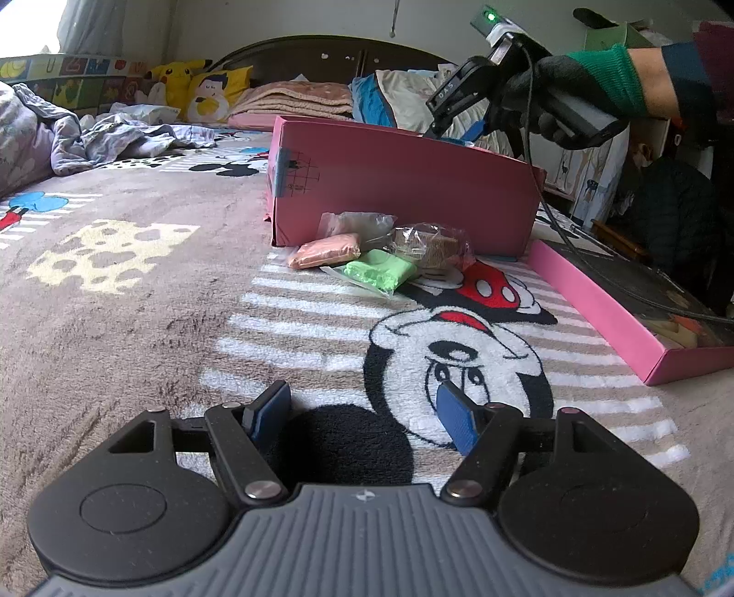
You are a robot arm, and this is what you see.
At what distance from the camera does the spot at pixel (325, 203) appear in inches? 10.7 inches
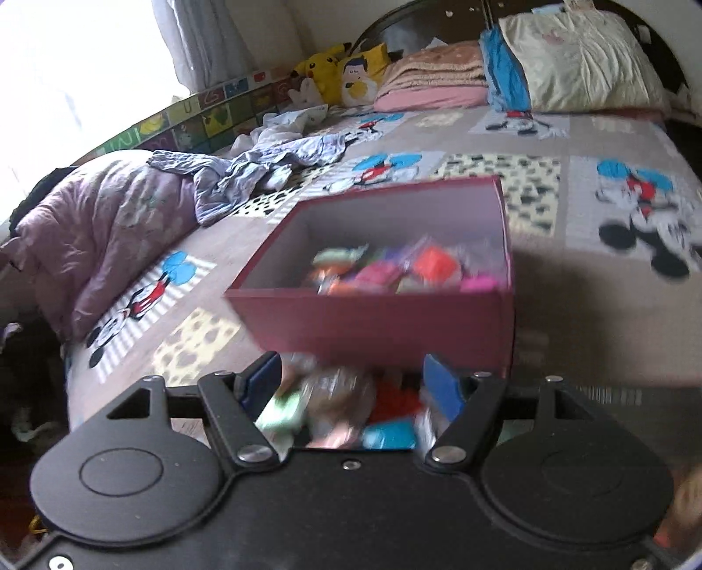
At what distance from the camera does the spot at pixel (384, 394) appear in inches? 11.4 inches
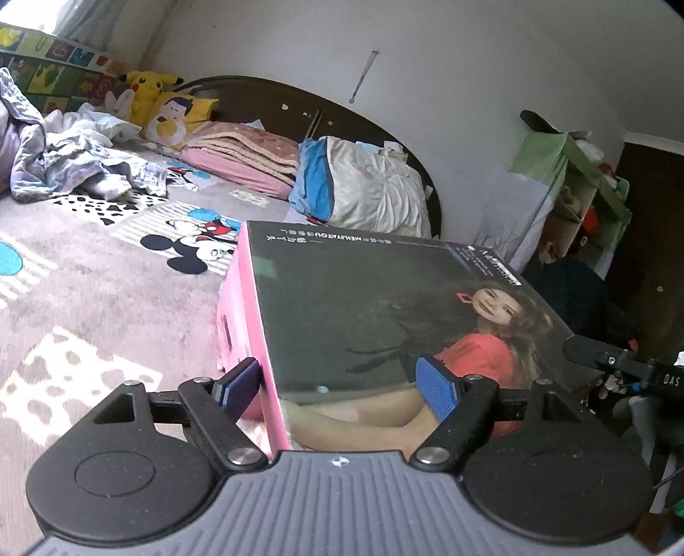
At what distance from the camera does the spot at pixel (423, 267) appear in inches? 9.2 inches
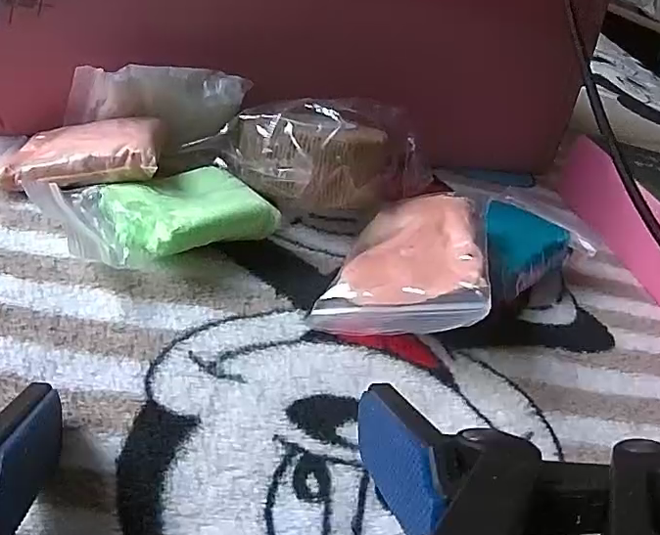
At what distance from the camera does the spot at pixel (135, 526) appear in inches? 5.2 inches
